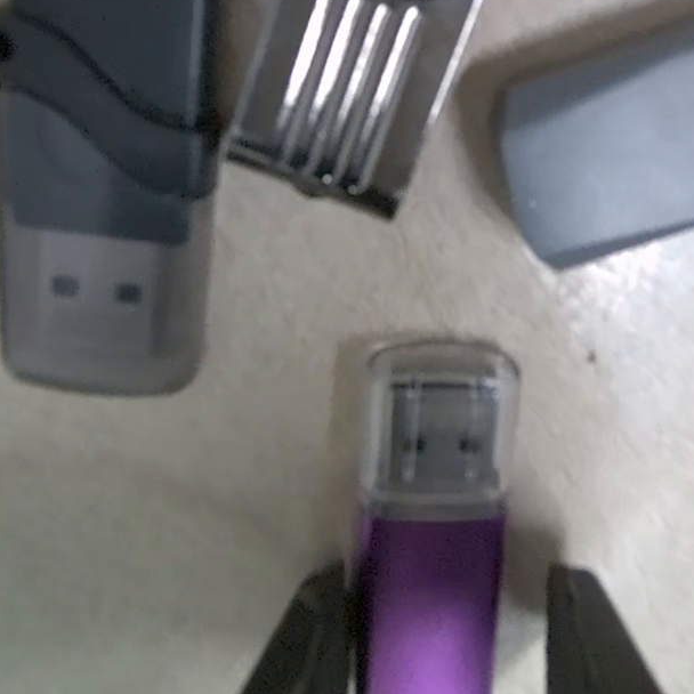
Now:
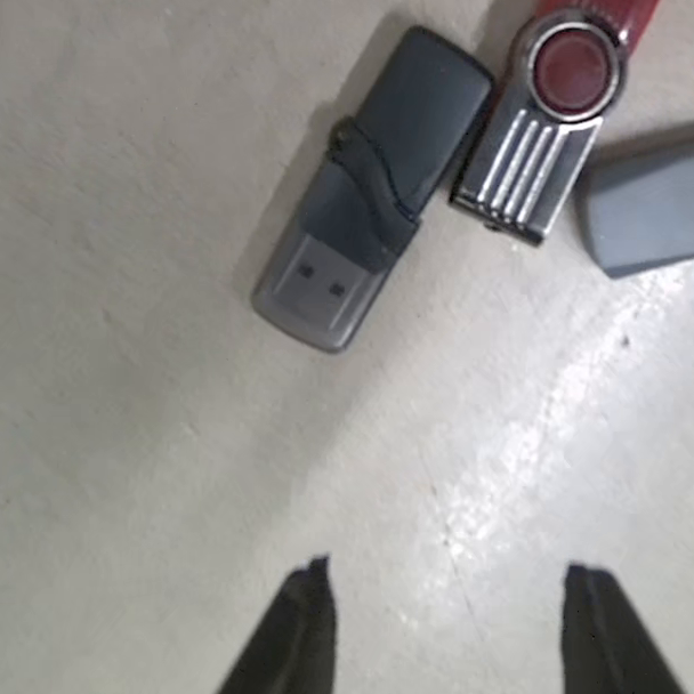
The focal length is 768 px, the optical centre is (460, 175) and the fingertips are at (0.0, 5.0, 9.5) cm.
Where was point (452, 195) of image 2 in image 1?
[231, 146]
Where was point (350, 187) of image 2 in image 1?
[59, 124]
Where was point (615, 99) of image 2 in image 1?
out of view
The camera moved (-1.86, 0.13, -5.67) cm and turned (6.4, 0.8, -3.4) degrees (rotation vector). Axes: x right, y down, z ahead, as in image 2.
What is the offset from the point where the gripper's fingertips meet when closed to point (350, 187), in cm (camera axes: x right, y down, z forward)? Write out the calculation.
Match in image 1: (59, 124)
Lens distortion: small
Corrected for the turn = (59, 124) rotated by (-6.4, -0.8, 3.4) degrees = (48, 186)
Disparity in x = 48 − 350 = -302 px
Pixels from centre = 48 − 460 = -412 px
Depth = (focal length × move right − pixels from centre × move ahead) / disparity = (768 × (-1.86) − (-412) × (-5.67)) / (-302) = (-1428.48 − 2336.04) / (-302) = -3764.52 / (-302) = 12.5 cm
Right of the camera = (x − centre x) × depth / focal length = (350 − 460) × 12.5 / 768 = -1.8 cm
Down from the camera = (y − centre y) × depth / focal length = (187 − 175) × 12.5 / 768 = 0.2 cm
From the fingertips = (right, down, depth) − fingertips = (-1.8, 0.2, 12.5) − (0.0, 5.0, 9.5) = (-1.8, -4.8, 3.0) cm
Would closing now pinch that exact spot? no
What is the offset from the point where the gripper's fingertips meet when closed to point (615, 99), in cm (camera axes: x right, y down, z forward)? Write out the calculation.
Match in image 1: out of view, so can't triangulate
Depth ≈ 12.5 cm
Right of the camera = (x − centre x) × depth / focal length = (615 − 460) × 12.5 / 768 = 2.5 cm
Down from the camera = (y − centre y) × depth / focal length = (99 − 175) × 12.5 / 768 = -1.2 cm
From the fingertips = (right, down, depth) − fingertips = (2.5, -1.2, 12.5) − (0.0, 5.0, 9.5) = (2.5, -6.2, 3.0) cm
Would closing now pinch that exact spot? no
